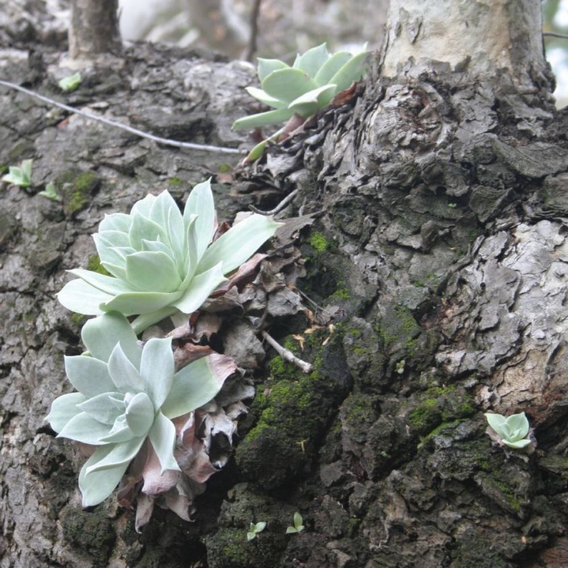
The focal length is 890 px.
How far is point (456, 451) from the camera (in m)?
0.609
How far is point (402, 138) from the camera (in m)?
0.731
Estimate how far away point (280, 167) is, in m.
0.801
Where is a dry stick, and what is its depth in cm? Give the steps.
Pixel: (287, 354)
Edges: (262, 334), (310, 372)
Size in pixels = sqrt((310 - 262)^2 + (372 - 334)^2) = 61 px
Real size: about 4.6 cm
Distance from the camera = focal length * real size / size in pixels = 890 * 4.6 / 61 = 67.1 cm
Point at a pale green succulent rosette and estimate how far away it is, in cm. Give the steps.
Pixel: (163, 258)
Edges: (61, 301), (268, 217)
Size in pixels = sqrt((268 - 61)^2 + (301 - 217)^2) = 223 px
Real size: about 17.3 cm
Distance from the camera = focal length * real size / size in pixels = 890 * 17.3 / 223 = 69.0 cm
